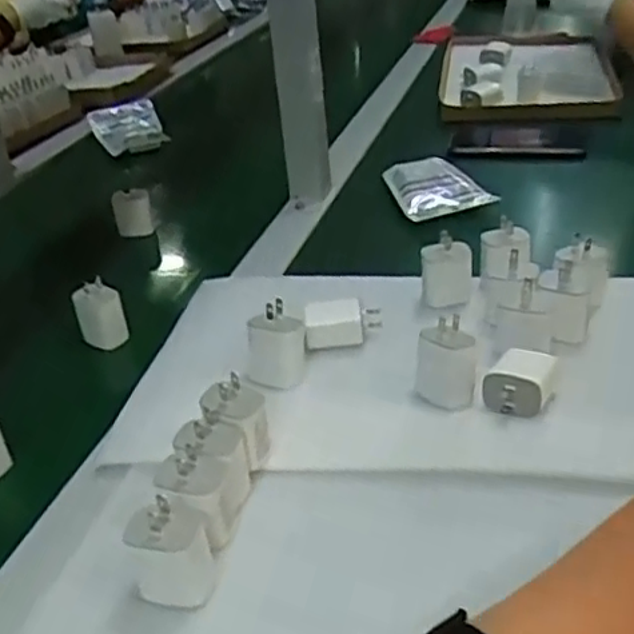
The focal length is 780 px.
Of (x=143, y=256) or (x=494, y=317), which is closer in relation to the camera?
(x=494, y=317)

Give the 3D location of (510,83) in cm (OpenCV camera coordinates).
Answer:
(27.7, -33.5, 110.6)

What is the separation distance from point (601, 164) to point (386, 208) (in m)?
0.30

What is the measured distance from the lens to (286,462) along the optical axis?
0.54 meters

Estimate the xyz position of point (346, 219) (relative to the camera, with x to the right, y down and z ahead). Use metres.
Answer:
(0.032, -0.107, 0.851)

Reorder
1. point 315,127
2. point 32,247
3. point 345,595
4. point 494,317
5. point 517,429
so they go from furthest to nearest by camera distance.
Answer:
point 32,247 > point 315,127 > point 494,317 > point 517,429 > point 345,595

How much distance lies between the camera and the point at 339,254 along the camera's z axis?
2.858 ft

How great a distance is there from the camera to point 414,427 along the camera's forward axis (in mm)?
530

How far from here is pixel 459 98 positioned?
1.09 meters

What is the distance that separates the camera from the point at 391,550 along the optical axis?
1.475 feet

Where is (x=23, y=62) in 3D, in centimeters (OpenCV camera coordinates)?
(-51.2, -44.4, 134.5)

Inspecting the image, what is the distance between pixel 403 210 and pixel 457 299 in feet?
0.65

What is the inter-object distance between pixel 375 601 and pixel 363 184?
1.700 ft

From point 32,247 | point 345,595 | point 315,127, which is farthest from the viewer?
point 32,247

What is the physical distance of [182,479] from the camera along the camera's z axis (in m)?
0.45

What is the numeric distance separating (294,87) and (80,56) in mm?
747

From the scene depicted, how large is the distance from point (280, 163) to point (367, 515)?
1.698 ft

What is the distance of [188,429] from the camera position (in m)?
0.48

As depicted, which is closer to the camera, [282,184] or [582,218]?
[282,184]

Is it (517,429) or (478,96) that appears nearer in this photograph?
(517,429)

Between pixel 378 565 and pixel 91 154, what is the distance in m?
0.84

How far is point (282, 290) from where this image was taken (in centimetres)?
72.2

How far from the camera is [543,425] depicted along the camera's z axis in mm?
517
